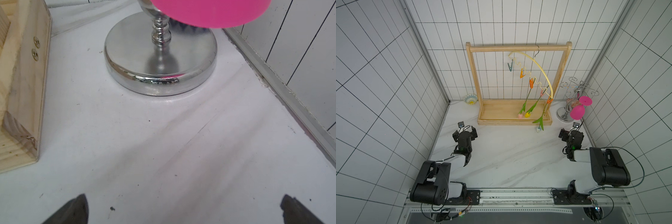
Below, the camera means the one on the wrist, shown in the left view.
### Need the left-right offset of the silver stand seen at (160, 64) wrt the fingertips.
1.1 inches to the left

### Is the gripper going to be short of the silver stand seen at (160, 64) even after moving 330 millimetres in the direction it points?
no

